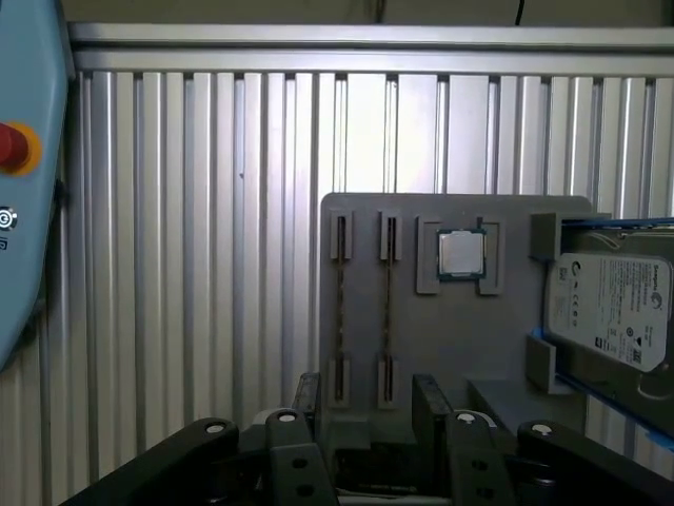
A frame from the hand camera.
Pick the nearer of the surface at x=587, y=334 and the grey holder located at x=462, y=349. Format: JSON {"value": "surface at x=587, y=334"}
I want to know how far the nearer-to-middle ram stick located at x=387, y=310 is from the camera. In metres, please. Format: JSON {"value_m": 0.317}
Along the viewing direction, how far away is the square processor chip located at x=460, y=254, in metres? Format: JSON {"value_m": 0.305}
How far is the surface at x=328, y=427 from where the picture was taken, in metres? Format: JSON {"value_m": 0.322}
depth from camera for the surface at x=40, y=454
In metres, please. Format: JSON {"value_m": 0.341}
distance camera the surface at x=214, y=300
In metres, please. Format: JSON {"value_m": 0.330}
